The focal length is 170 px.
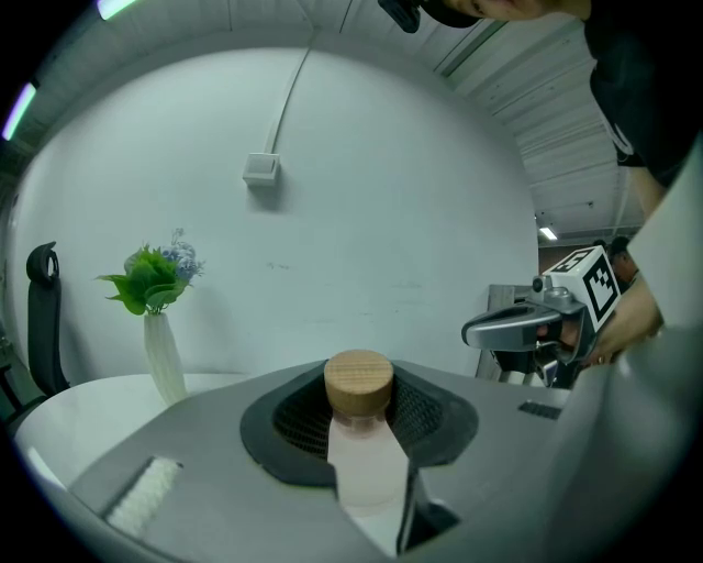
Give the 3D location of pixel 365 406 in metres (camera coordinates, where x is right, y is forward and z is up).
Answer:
(0.006, 0.072, -0.063)

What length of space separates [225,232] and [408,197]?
59.0 centimetres

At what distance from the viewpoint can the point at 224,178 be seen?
1.175 ft

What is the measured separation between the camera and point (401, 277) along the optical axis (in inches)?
21.27

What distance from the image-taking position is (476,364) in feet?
2.330

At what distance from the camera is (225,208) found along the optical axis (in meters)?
0.368

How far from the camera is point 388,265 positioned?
1.718 feet

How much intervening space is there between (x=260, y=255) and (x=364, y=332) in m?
0.377

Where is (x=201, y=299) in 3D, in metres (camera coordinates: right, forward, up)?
(-0.417, 0.357, -0.049)

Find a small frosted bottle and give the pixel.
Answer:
(365,461)

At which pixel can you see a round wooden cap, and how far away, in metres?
(358,383), 0.075 metres

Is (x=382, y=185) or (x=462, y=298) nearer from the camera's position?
(x=382, y=185)

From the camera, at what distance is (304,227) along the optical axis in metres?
0.440

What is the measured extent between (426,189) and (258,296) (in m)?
0.689

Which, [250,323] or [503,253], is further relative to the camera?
[503,253]

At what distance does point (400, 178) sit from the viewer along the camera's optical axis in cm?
52.8

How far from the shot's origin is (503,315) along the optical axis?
0.590 feet

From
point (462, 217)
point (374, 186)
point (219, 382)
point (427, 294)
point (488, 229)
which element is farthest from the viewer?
point (488, 229)

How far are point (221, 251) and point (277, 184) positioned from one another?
243mm
